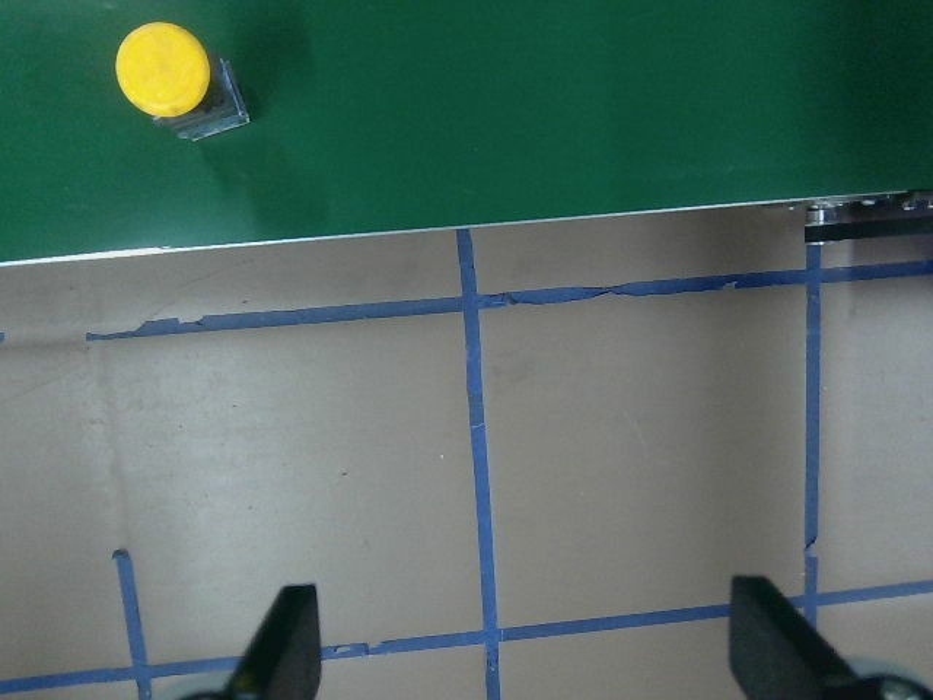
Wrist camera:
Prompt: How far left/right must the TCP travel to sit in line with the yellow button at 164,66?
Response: 15.2 centimetres left

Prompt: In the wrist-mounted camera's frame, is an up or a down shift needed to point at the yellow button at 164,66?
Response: Up

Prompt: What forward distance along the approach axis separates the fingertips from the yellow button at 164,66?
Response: 16.7 centimetres

